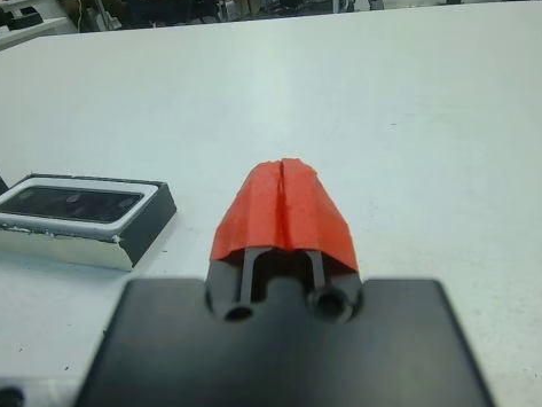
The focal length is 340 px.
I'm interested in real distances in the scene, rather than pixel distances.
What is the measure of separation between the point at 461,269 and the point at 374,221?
0.047 m

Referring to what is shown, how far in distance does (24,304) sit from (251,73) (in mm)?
322

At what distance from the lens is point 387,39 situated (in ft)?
1.426

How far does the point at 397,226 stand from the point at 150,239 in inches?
5.25

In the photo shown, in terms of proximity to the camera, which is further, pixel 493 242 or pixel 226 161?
pixel 226 161

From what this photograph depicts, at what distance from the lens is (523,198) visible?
178 mm

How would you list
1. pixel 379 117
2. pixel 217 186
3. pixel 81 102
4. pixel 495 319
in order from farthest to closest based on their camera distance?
pixel 81 102 > pixel 379 117 > pixel 217 186 > pixel 495 319

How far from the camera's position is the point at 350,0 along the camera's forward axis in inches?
101.89

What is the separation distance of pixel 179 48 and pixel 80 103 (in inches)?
8.14

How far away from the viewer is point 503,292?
0.137m

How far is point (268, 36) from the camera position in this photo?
0.531 metres

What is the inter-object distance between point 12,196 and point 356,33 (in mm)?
449

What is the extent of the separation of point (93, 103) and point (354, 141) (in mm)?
305

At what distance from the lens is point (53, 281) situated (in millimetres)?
181

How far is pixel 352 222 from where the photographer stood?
182 millimetres

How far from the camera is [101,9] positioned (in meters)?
2.642

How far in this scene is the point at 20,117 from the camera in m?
0.389

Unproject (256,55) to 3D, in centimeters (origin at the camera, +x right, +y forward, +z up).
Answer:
(-2.0, 45.7, 19.8)

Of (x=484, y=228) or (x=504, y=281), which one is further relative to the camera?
(x=484, y=228)

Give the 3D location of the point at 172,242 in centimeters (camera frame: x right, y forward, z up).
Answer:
(-5.5, 19.2, -2.2)

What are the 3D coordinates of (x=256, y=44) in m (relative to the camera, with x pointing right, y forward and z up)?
(-0.022, 0.501, 0.234)

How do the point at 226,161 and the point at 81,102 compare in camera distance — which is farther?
the point at 81,102

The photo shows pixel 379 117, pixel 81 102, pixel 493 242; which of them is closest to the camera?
pixel 493 242
